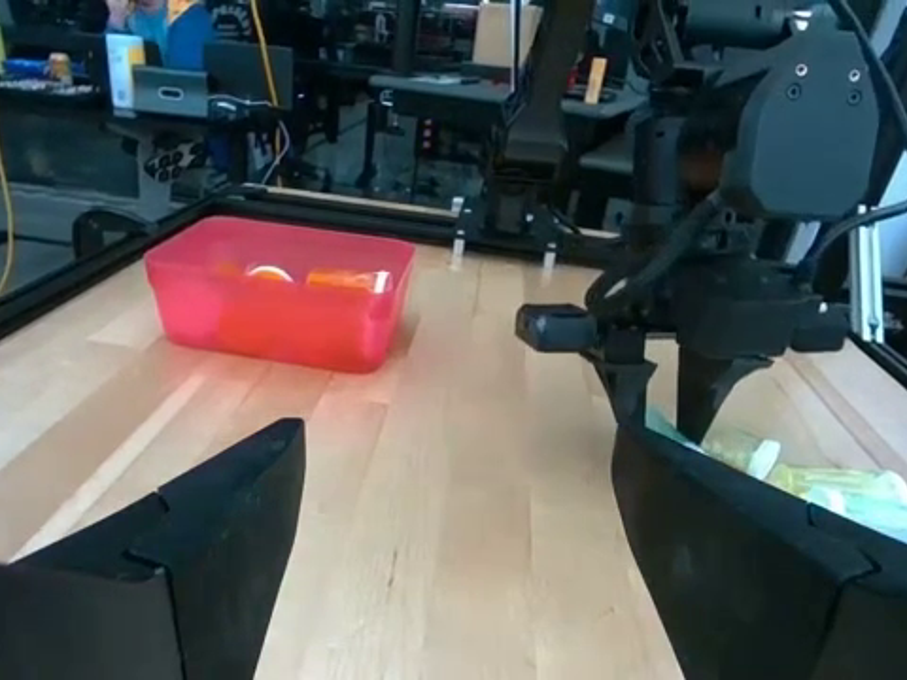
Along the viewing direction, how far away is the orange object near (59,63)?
1934 mm
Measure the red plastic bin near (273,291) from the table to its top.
67 mm
